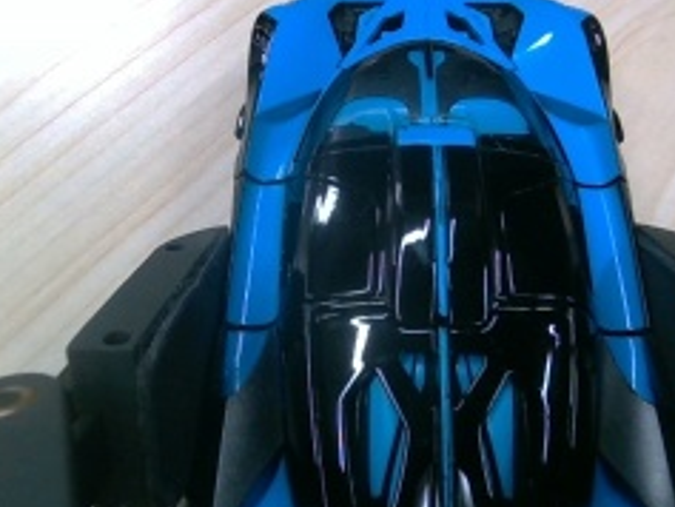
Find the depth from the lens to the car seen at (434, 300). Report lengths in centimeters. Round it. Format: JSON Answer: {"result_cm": 7}
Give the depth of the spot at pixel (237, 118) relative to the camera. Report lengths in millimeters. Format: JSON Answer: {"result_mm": 152}
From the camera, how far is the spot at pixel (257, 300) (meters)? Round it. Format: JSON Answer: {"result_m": 0.08}
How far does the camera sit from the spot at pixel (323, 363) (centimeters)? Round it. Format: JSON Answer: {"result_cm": 7}
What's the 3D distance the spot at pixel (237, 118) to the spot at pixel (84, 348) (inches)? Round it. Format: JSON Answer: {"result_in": 4}
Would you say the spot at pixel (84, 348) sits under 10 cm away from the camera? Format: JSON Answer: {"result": true}
